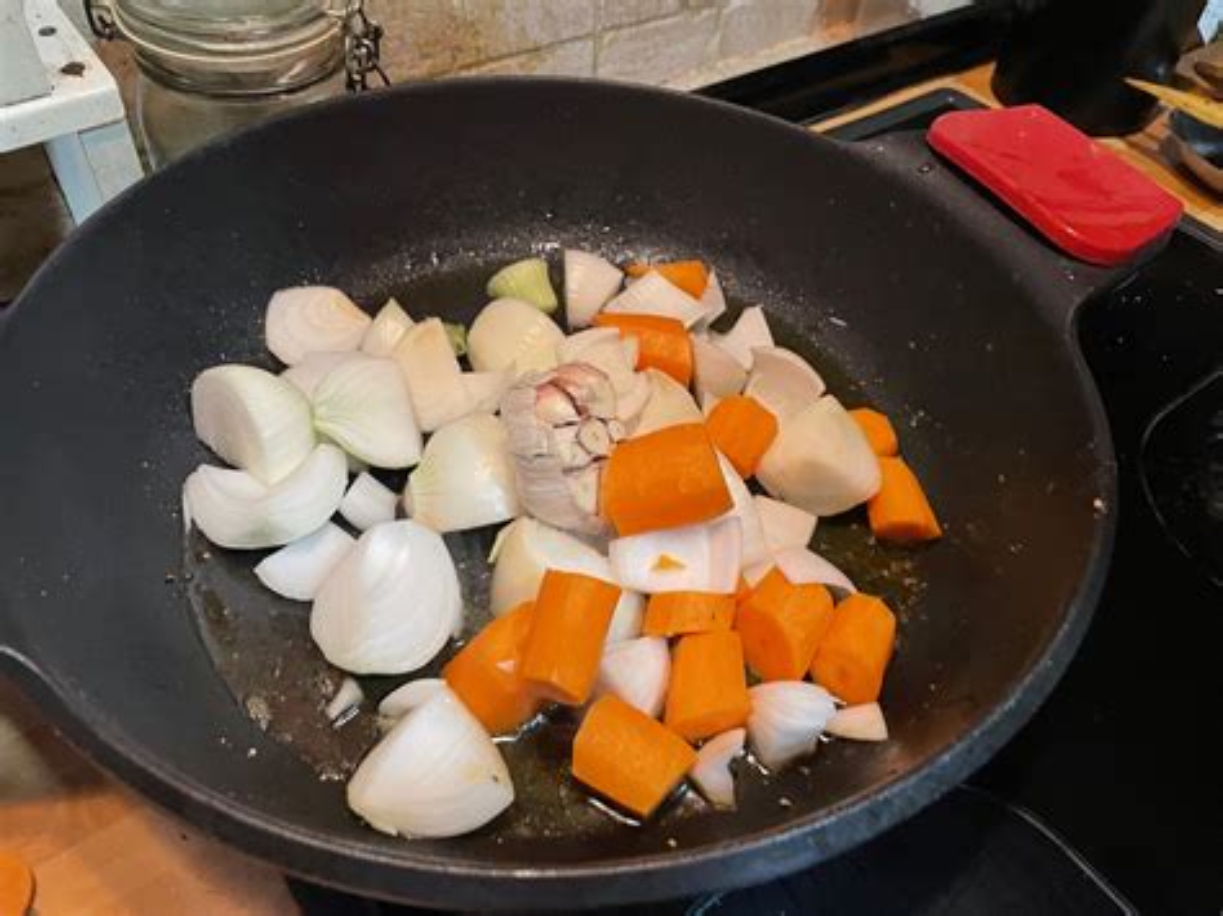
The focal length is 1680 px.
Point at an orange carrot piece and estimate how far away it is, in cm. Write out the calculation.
Position in the image: (568, 636)
Opposite edges: (556, 700), (579, 574)
Size in pixels = √((579 − 556)² + (700 − 574)²) = 128 px
True size ≈ 3.7 cm
Distance = focal length × true size / size in pixels = 1680 × 3.7 / 128 = 48.6 cm
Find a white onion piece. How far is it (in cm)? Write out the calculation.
Position in the image: (432, 775)
Opposite edges: (349, 803), (499, 752)
Size in pixels = √((499 − 349)² + (803 − 752)²) = 158 px
True size ≈ 4.4 cm
Distance = focal length × true size / size in pixels = 1680 × 4.4 / 158 = 46.8 cm
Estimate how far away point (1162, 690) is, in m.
0.591
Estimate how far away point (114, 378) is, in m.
0.552
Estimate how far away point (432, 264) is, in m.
0.645
